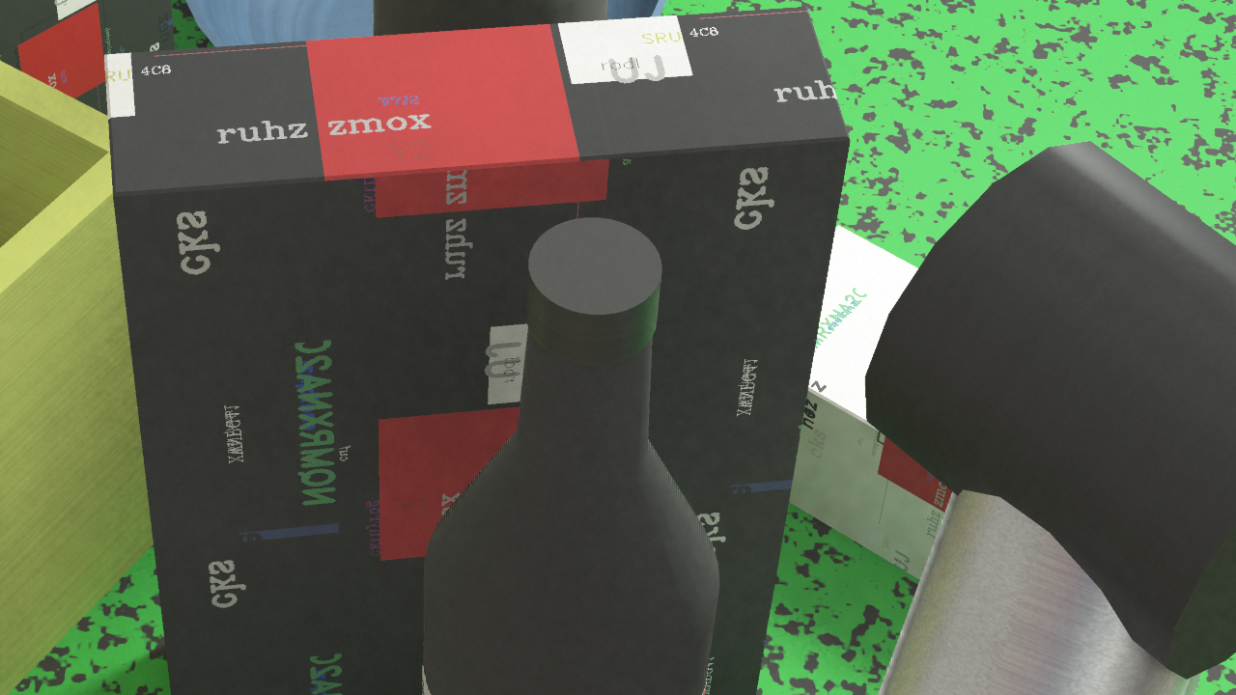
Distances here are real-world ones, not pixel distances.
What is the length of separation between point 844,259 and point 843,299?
1.9 cm

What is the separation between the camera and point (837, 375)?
903 millimetres

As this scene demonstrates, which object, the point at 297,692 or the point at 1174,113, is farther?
the point at 1174,113

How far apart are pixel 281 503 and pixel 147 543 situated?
0.17m

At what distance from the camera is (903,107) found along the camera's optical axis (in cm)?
108.4

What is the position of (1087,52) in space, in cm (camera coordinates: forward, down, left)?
(111.3, -12.2, -19.5)

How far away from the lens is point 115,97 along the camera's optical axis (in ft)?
2.24

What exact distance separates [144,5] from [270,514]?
0.817 feet

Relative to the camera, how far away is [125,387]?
0.85 m

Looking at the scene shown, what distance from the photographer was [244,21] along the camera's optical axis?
1071 mm

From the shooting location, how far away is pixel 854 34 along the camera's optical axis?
1112 mm

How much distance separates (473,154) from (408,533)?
14.9 centimetres

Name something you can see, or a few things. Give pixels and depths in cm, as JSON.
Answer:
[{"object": "box", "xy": [402, 307], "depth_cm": 70.9}]

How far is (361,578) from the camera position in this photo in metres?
0.79

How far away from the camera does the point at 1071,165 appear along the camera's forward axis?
50.2cm

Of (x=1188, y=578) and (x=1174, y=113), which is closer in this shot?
(x=1188, y=578)

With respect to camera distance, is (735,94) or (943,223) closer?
(735,94)

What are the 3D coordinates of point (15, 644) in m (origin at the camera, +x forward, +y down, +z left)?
(0.862, 0.095, 0.193)
